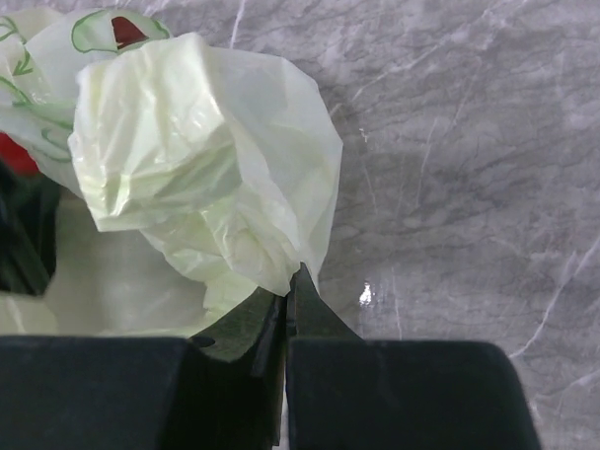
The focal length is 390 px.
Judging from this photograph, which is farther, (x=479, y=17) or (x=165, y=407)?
(x=479, y=17)

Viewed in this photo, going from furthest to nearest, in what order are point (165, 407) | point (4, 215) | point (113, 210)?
point (4, 215) → point (113, 210) → point (165, 407)

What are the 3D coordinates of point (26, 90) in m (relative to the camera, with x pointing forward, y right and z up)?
(0.191, -0.136, 0.067)

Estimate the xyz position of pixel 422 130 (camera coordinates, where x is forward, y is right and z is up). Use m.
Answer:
(0.213, 0.068, 0.052)

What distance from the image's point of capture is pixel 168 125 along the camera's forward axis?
114mm

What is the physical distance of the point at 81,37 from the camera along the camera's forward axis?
0.191 meters

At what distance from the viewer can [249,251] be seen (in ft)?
0.423

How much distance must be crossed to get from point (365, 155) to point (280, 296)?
14.0 centimetres

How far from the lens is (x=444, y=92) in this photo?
207 mm

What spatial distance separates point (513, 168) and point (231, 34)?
190mm

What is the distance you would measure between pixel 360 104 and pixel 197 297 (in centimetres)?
16.5

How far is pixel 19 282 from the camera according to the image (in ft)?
0.642

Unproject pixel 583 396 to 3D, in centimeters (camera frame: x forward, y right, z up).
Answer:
(19.6, 14.6, -8.8)

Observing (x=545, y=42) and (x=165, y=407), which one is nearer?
(x=165, y=407)

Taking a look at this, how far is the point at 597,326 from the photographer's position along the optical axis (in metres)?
0.191

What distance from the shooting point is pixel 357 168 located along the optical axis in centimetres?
22.9

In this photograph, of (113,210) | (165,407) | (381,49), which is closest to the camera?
(165,407)

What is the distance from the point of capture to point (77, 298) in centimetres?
27.2

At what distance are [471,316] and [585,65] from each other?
0.138 m

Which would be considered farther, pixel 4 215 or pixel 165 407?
pixel 4 215

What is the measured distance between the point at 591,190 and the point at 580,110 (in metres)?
0.040

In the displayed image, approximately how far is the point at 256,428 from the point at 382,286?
175mm

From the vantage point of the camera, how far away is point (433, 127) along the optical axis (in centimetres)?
21.1
